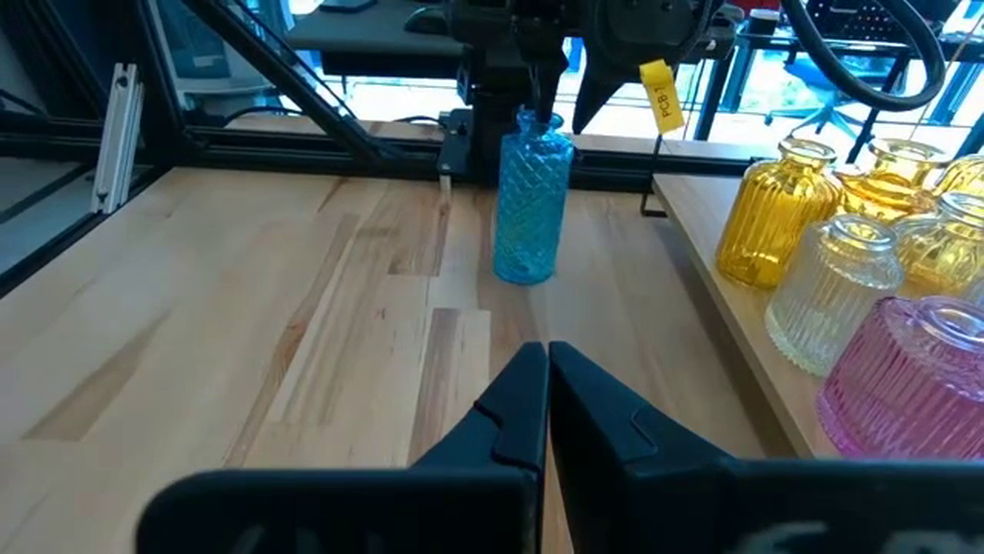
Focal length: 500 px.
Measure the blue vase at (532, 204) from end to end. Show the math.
Actual size ≈ 13.2 cm
Endpoints: (527, 284), (539, 121)
Apparent size = √((539 − 527)² + (284 − 121)²) = 163 px
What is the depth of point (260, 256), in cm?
42.8
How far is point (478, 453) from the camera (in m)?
0.060
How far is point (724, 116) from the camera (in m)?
3.271
